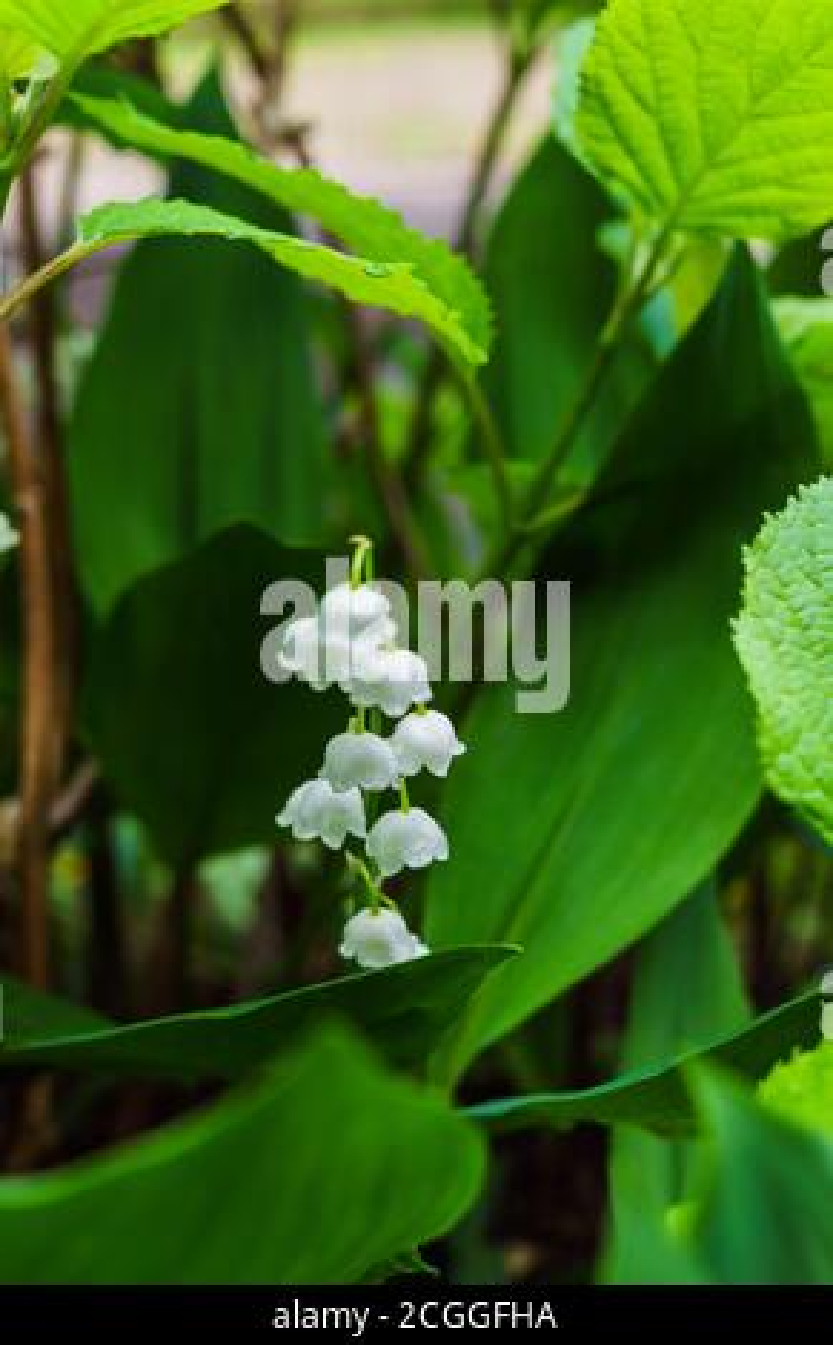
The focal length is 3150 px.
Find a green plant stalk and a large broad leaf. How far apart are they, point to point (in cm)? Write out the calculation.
Green plant stalk: at (579, 407), depth ≈ 37.1 cm
Large broad leaf: at (631, 682), depth ≈ 37.3 cm
Difference in the image plane ≈ 3.3 cm
Depth difference = 37.3 - 37.1 = 0.2 cm
Distance = sqrt(difference in the image plane^2 + depth difference^2) = sqrt(3.3^2 + 0.2^2) = 3.3 cm
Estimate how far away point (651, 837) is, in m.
0.364
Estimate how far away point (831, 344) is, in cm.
37.0
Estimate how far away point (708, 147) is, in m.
0.344
